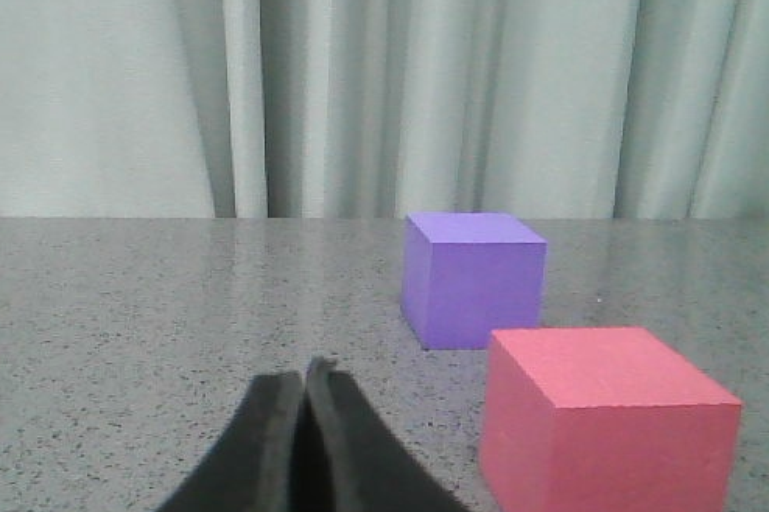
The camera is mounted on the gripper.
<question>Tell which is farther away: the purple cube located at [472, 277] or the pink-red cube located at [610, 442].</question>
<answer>The purple cube</answer>
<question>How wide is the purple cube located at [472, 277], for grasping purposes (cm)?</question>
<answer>~8.1 cm</answer>
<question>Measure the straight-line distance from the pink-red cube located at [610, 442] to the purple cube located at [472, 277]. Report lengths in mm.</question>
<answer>~168 mm</answer>
